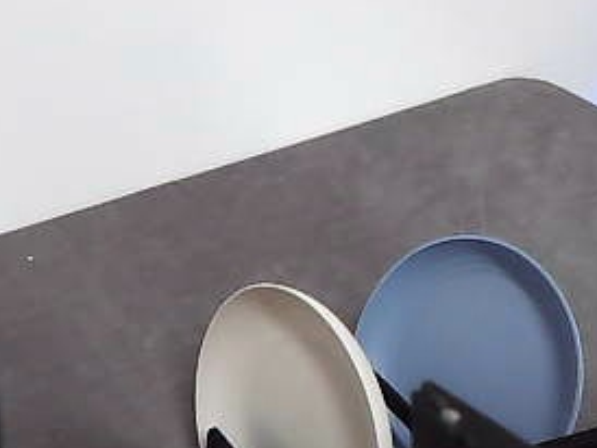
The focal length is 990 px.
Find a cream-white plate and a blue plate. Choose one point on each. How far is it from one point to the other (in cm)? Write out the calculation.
Cream-white plate: at (290, 403), depth ≈ 68.5 cm
Blue plate: at (476, 338), depth ≈ 73.3 cm
Difference across the image ≈ 14.6 cm
Depth difference = 73.3 − 68.5 = 4.8 cm
Total distance = √(difference across the image² + depth difference²) = √(14.6² + 4.8²) = 15.4 cm
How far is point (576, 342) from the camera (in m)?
0.66
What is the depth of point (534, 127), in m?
1.18
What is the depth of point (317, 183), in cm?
108.5
